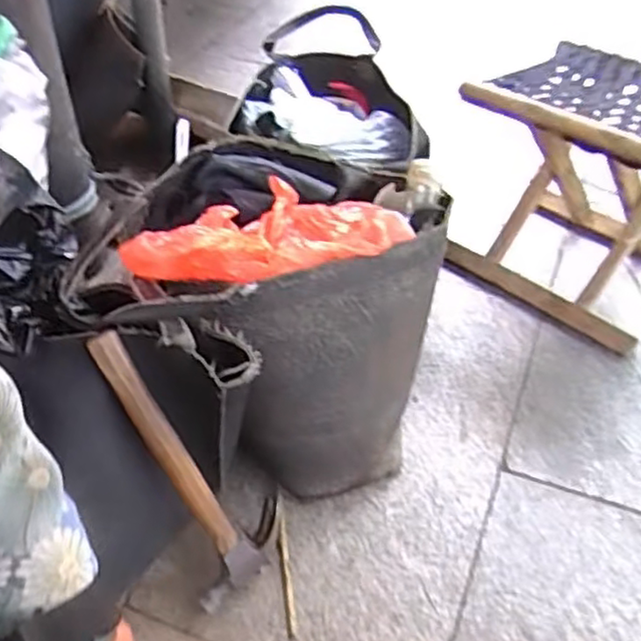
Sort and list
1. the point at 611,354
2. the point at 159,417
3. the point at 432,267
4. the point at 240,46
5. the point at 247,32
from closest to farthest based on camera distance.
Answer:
the point at 159,417, the point at 432,267, the point at 611,354, the point at 240,46, the point at 247,32

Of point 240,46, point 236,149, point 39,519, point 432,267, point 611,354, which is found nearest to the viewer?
point 39,519

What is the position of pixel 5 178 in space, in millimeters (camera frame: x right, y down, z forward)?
(-258, -115, 553)

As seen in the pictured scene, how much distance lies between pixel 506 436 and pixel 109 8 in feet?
3.191

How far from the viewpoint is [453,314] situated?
0.926m

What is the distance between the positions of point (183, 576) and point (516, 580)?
325mm

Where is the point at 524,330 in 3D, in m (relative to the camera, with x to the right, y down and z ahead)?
(0.271, 0.015, 0.907)

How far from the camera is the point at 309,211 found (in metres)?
0.691

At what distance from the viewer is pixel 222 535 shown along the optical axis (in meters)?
0.605

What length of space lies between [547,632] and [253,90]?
0.761 m

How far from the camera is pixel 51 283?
567 millimetres

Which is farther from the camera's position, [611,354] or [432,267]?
[611,354]

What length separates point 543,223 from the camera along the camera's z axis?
1065 millimetres

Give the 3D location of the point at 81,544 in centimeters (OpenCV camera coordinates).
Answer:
(-10.9, 10.2, 29.6)

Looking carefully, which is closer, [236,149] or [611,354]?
[236,149]

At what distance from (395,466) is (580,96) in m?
0.511

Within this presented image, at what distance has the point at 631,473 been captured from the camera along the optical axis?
0.724 m

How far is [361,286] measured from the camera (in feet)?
2.063

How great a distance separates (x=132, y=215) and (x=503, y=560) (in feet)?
1.649

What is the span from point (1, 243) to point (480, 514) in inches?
20.84

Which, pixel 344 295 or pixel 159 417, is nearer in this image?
pixel 159 417

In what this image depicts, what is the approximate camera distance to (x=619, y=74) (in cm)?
87.0

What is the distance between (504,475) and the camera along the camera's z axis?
73.2 cm
